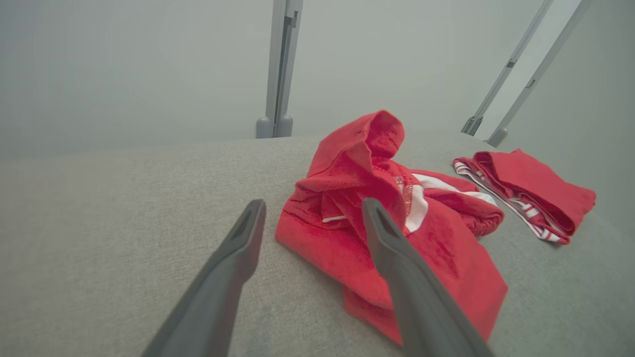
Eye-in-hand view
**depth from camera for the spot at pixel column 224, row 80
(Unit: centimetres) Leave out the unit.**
59.7

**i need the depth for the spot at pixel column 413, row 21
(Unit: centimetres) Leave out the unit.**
72.5

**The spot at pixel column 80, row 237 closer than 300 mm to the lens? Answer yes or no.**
yes

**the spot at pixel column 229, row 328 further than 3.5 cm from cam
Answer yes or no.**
yes

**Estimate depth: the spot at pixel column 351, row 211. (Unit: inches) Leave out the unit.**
7.0

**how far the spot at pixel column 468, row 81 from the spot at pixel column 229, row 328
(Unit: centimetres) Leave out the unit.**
122.8

